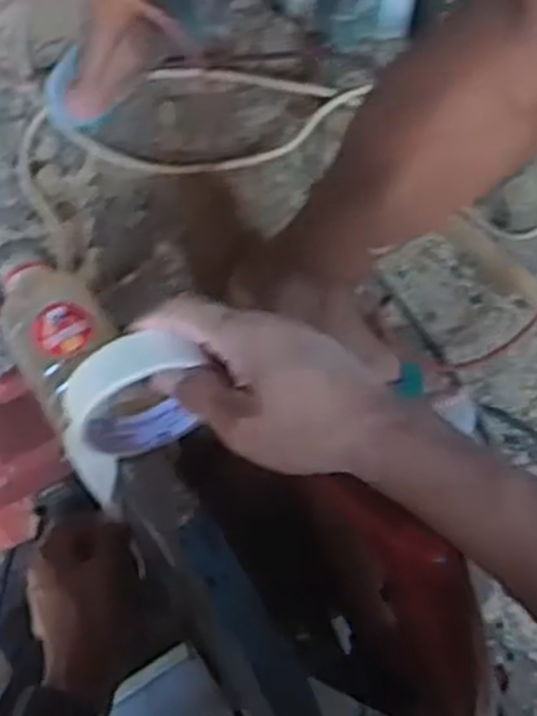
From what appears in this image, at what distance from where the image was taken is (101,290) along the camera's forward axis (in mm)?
1005

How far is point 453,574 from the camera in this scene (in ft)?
1.51

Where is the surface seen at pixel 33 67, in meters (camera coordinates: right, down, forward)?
(-0.279, -0.343, 1.128)

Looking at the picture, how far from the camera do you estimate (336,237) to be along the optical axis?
2.459 feet

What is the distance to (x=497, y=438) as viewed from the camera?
35.97 inches

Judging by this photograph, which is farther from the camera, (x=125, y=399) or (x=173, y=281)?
(x=173, y=281)

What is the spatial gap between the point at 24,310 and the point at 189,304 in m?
0.17

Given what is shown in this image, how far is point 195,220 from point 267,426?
1.945 feet

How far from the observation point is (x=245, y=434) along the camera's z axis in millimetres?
459

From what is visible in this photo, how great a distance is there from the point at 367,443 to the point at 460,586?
0.09 m

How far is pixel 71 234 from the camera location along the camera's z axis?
1022mm

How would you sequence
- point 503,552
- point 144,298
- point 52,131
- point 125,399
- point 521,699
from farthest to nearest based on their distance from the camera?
point 52,131 → point 144,298 → point 521,699 → point 125,399 → point 503,552

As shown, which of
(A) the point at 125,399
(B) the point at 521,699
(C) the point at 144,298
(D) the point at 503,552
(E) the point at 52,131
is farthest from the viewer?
(E) the point at 52,131

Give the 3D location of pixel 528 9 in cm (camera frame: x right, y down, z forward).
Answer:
(13.7, -18.4, 53.6)

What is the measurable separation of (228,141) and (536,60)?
545mm

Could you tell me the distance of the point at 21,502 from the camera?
622 millimetres

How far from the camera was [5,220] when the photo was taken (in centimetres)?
103.7

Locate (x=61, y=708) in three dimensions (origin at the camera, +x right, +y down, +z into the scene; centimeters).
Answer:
(-12.0, 20.4, 52.4)

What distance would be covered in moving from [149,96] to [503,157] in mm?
608

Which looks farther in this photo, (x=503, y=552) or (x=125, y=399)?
(x=125, y=399)

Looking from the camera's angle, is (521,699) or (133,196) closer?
(521,699)

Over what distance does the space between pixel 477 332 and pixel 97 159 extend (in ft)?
1.49

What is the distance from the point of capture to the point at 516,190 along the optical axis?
110.6 cm
